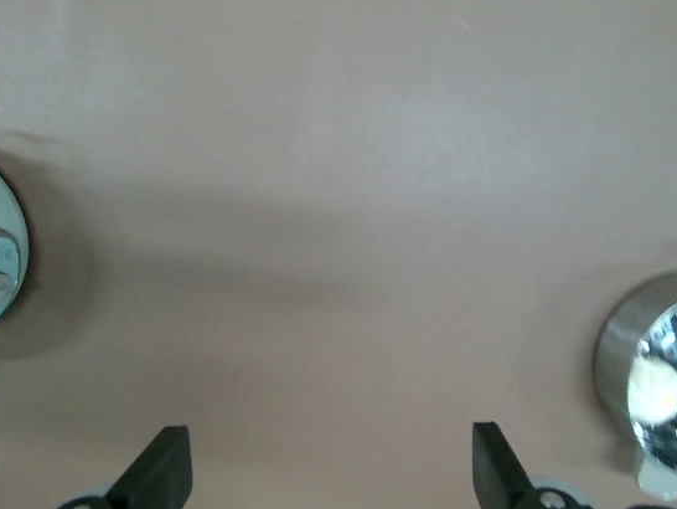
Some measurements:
Query: Pixel [663, 144] — depth, in centimeters?
Result: 53.8
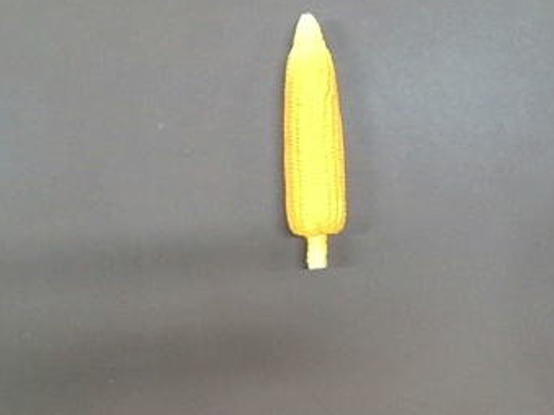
Query: Pixel [35, 409] — depth, in centimeters?
Result: 60.0
